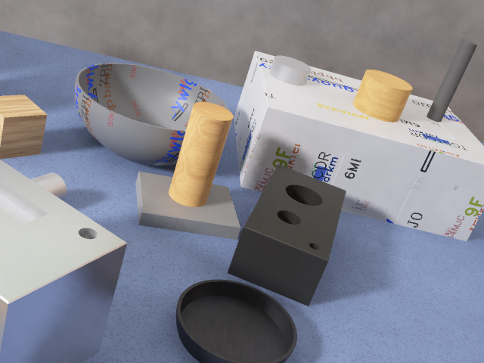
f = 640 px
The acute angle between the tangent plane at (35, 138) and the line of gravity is 0°.
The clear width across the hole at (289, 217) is 0.6 inches.
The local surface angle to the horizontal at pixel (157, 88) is 74°.
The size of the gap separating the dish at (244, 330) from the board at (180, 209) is 2.3 inches.
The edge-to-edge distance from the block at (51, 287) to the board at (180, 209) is 3.7 inches.
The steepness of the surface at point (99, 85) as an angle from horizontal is 71°.
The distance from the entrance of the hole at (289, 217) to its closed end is 0.3 inches.
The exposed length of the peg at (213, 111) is 2.4 inches.
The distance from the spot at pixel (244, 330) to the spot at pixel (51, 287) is 4.9 inches.
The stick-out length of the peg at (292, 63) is 0.5 inches.
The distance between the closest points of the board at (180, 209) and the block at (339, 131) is 1.0 inches.
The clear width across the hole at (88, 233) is 0.3 inches.
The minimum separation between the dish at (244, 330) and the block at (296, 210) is 0.8 inches.
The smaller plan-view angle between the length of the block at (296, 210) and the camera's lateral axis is 75°.
